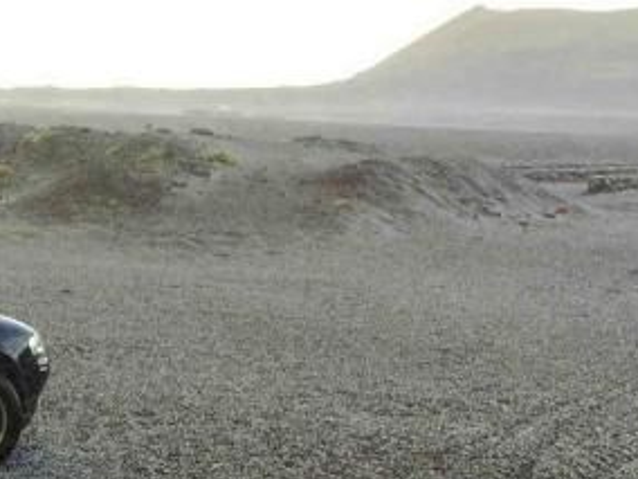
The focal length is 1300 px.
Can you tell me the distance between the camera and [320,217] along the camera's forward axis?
28.8 m

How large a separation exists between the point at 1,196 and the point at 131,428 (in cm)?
2254

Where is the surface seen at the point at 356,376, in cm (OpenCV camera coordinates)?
(36, 133, 1262)

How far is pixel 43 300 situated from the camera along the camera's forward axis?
56.8 feet

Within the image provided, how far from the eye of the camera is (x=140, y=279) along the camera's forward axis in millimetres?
19906

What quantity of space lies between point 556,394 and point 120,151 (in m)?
25.1

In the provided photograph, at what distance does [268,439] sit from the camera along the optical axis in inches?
394

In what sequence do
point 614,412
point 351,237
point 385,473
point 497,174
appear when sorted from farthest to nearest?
point 497,174 → point 351,237 → point 614,412 → point 385,473

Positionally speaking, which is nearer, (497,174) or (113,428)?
(113,428)

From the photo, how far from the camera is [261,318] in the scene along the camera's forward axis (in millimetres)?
16351

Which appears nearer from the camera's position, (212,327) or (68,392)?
(68,392)

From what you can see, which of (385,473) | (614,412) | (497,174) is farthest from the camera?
(497,174)

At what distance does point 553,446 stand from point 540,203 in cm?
2677

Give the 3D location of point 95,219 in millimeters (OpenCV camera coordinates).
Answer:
(-4690, -426, 27974)

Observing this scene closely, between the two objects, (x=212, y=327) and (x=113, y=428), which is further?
(x=212, y=327)

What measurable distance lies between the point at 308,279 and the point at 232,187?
35.9 ft

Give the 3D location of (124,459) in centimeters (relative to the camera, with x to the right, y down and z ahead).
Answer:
(-137, 156, 937)

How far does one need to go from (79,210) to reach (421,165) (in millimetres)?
11114

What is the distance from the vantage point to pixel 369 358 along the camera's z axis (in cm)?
1366

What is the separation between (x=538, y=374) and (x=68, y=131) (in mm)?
28926

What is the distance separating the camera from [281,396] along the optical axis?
11.6 meters

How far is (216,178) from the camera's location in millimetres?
32344

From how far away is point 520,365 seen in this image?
13.4m
